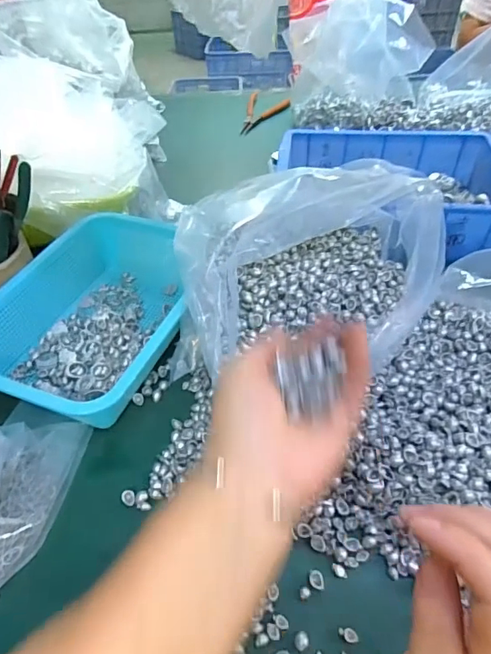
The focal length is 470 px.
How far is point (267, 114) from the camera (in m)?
0.926
